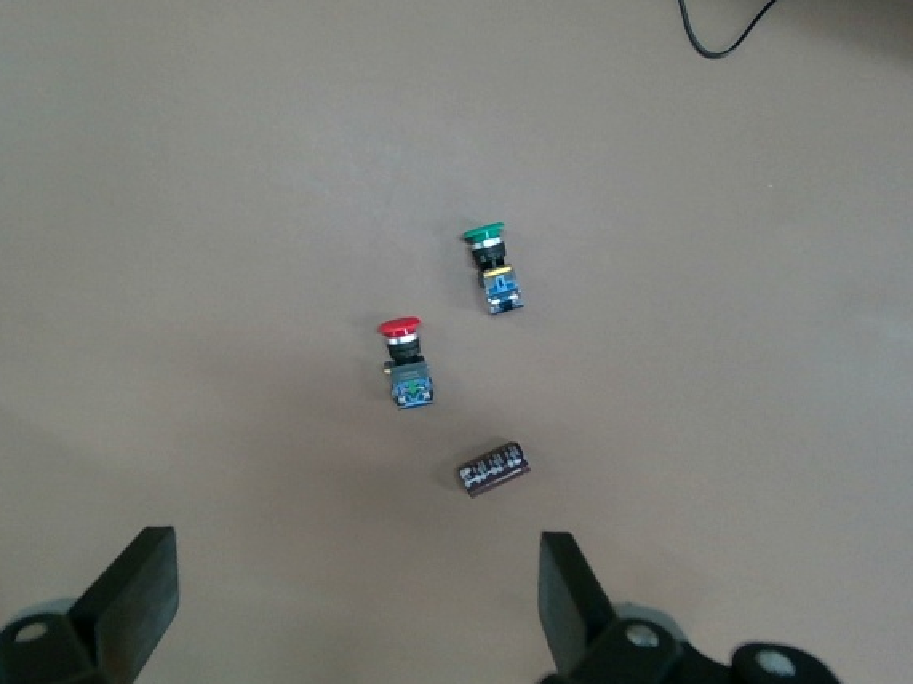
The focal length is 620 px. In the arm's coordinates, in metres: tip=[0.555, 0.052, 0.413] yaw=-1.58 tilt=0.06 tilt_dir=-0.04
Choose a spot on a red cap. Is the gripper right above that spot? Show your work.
Red cap: at (403, 326)
Going straight down, the gripper lands at: (388, 361)
Offset right in the image ≈ 0.014 m
Offset up in the image ≈ 0.033 m
Image right, in the arm's axes = (cos(yaw), sin(yaw)) = (cos(-1.58), sin(-1.58)) = (-0.009, -1.000)
Image up, in the arm's axes = (-sin(yaw), cos(yaw)) = (1.000, -0.009)
Move = offset right × image right + offset up × image up = 0.014 × (-0.009, -1.000) + 0.033 × (1.000, -0.009) = (0.033, -0.014) m
Target = tip + move = (0.555, 0.052) + (0.033, -0.014) = (0.588, 0.038) m
Length of the move = √(0.033² + (-0.014)²) = 0.036 m
Lined up (within 0.02 m)? 0.036 ≥ 0.02, so no
